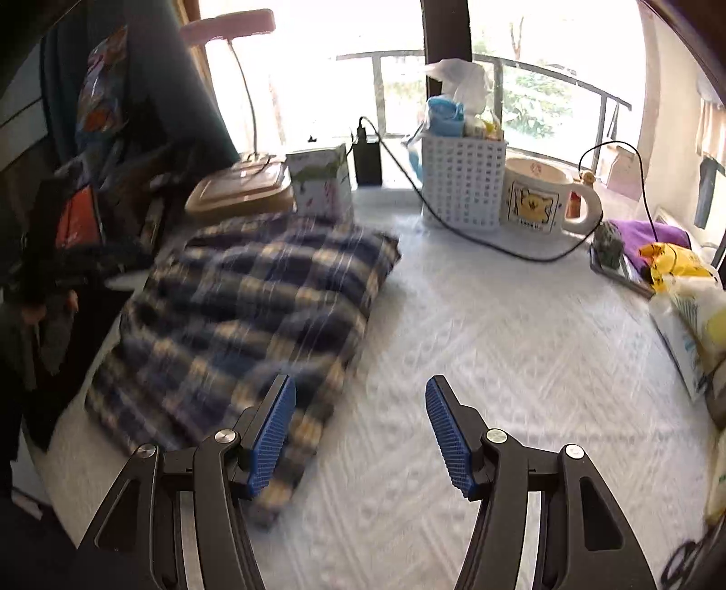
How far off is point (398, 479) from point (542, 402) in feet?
0.361

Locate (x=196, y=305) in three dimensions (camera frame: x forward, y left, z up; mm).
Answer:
(212, 142, 5)

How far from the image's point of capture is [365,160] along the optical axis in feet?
1.119

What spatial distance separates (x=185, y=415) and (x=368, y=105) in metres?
1.943

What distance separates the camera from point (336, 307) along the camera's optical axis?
7.54 inches

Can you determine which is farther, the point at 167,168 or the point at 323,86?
the point at 323,86

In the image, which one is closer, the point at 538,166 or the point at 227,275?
the point at 227,275

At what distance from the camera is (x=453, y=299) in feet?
0.767

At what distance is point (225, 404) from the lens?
0.163 meters

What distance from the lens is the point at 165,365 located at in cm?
18.1

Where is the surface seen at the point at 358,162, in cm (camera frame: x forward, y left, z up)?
(34.4, 0.3, 20.2)

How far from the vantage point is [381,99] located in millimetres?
1416

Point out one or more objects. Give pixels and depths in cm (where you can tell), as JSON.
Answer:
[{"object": "white basket", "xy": [463, 182], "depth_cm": 26.7}, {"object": "bear mug", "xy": [539, 195], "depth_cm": 24.5}, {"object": "pants", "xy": [255, 308], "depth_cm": 19.9}, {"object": "black cable", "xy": [498, 248]}]

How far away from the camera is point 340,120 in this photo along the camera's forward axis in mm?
1587

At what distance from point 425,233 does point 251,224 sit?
0.628 feet

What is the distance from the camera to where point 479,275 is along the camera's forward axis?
0.822 feet

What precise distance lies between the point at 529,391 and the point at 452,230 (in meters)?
0.204

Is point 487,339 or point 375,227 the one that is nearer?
point 487,339
